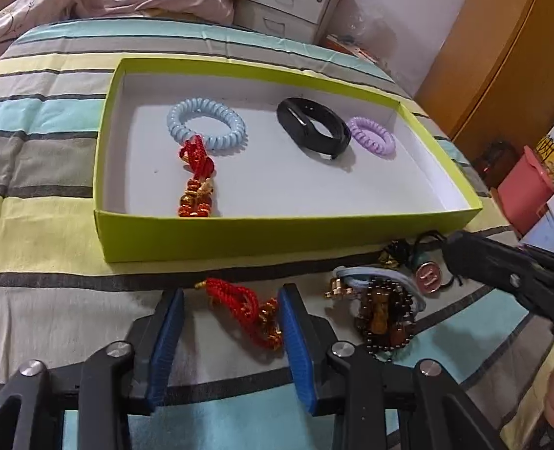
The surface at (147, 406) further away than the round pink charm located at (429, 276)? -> no
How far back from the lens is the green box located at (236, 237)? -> 12.7 centimetres
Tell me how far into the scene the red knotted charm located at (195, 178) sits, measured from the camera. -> 16.1 centimetres
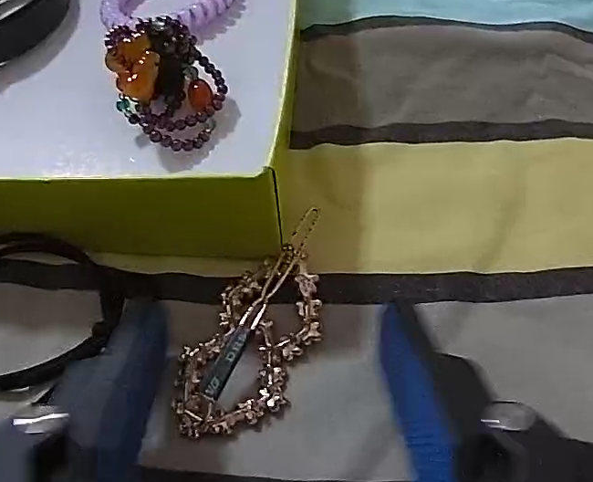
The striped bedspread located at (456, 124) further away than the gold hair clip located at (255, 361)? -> yes
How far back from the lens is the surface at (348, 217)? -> 14.9 centimetres
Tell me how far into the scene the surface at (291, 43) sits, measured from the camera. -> 13.8 centimetres
